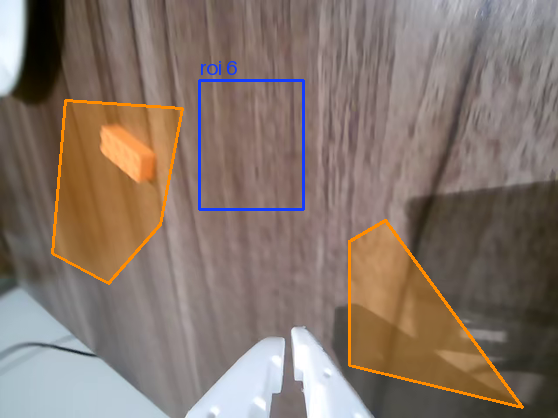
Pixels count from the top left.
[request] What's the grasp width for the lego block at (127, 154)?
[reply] 0.8 inches wide.
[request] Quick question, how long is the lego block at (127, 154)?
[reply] Roughly 1.6 inches.
